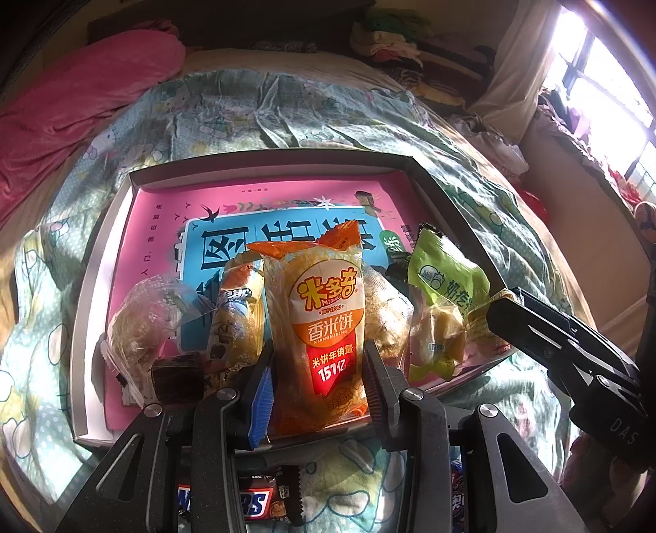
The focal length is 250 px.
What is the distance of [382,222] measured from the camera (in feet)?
0.724

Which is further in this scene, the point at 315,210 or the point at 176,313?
the point at 315,210

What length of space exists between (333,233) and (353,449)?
122 millimetres

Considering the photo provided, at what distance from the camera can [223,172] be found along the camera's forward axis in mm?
213

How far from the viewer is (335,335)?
10.1 centimetres

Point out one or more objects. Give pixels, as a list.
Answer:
- tray [99,287]

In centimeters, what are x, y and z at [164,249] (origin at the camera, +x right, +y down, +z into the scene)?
(-12.4, -2.5, 16.9)

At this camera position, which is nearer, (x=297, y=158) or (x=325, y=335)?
(x=325, y=335)

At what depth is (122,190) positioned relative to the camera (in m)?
0.163

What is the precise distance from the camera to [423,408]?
0.069 metres

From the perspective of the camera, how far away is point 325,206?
0.718 feet

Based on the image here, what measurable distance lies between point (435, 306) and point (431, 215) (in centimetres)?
12.7

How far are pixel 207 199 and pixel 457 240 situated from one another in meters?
0.232

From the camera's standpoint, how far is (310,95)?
37.7cm

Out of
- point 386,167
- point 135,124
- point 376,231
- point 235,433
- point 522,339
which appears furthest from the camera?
point 135,124

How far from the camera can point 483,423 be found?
0.191 feet

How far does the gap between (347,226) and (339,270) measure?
0.026m

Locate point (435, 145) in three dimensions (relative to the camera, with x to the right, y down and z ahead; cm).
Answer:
(21.6, -25.9, 40.2)
